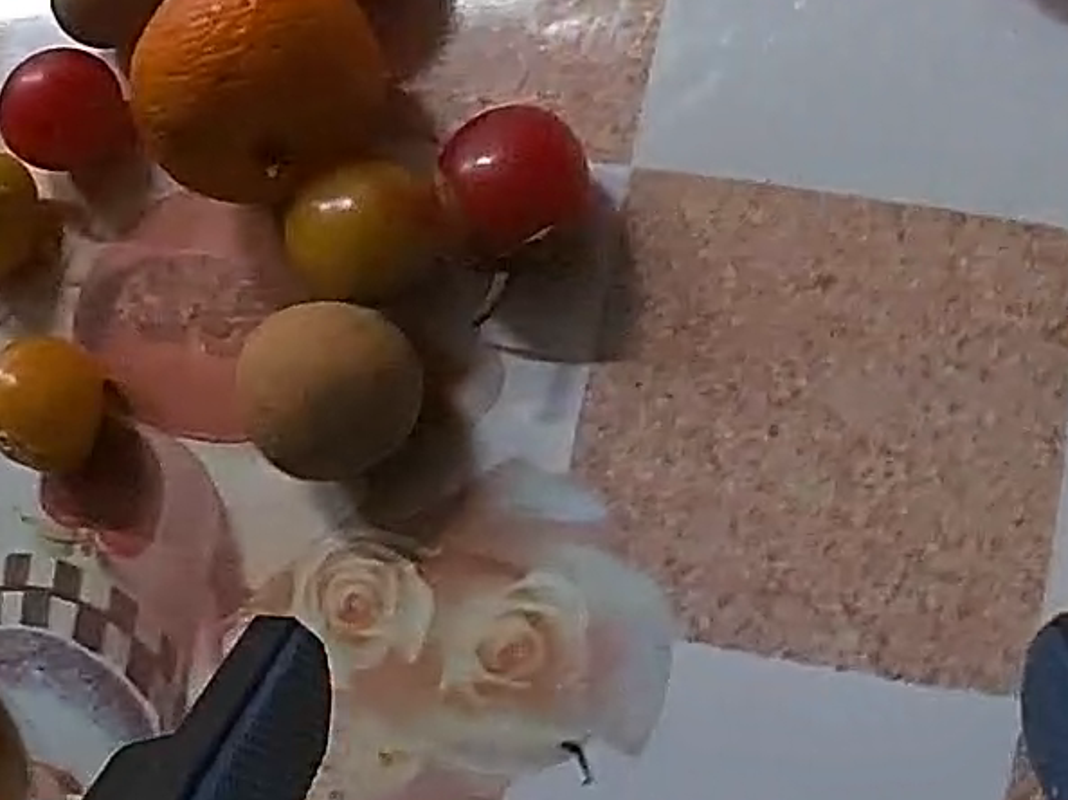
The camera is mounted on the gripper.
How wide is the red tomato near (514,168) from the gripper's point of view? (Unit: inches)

0.7 in

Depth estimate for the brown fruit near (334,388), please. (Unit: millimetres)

137 mm

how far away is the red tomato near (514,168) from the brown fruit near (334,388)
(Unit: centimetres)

3.6 cm

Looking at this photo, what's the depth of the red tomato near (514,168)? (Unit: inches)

5.5 in

